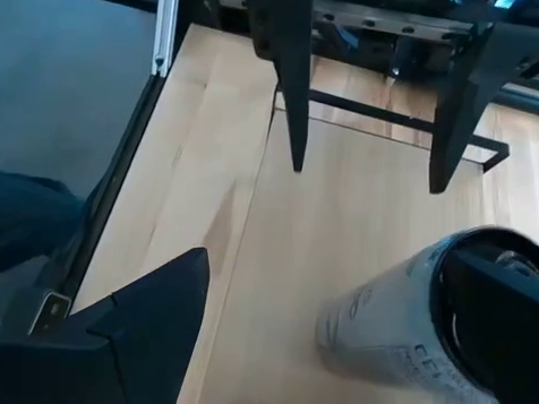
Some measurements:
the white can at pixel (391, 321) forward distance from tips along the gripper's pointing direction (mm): 17
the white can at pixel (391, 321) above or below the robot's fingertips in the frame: below
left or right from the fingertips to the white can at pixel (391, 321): right
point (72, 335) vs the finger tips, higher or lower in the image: lower
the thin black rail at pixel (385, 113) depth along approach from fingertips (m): 0.207
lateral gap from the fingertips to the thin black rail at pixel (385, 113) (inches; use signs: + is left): -2.2
